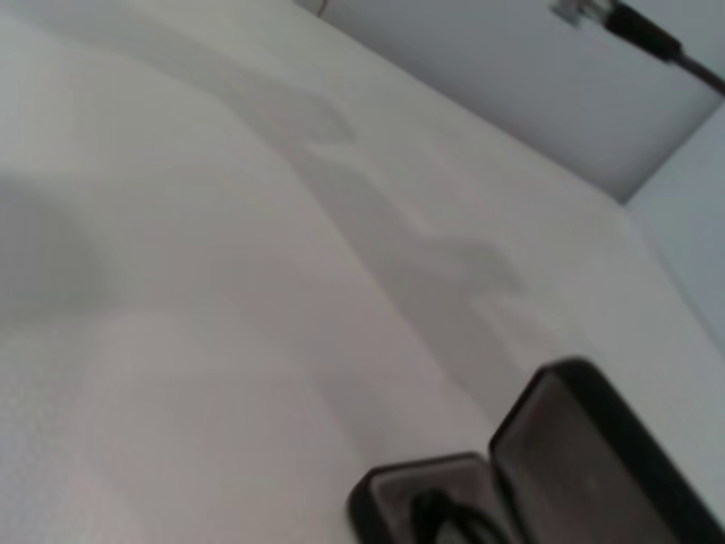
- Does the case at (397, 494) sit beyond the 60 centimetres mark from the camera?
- nope
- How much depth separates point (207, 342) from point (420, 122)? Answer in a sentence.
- Along the optical axis, point (420, 122) is offset behind point (207, 342) by 31.2 centimetres.
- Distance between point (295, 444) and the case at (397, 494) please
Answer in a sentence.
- The case at (397, 494) lies at a distance from point (295, 444) of about 4.1 centimetres.
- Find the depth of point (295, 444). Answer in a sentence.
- From the viewpoint of this photo, point (295, 444) is 25.1 centimetres away.
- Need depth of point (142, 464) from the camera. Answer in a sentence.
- Point (142, 464) has a depth from the camera of 21.2 centimetres.
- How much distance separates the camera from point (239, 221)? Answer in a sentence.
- By my estimate, point (239, 221) is 32.8 centimetres from the camera.
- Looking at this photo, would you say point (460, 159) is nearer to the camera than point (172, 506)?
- nope
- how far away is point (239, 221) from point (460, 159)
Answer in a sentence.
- A straight line from point (460, 159) to point (239, 221) would be 28.2 centimetres long.
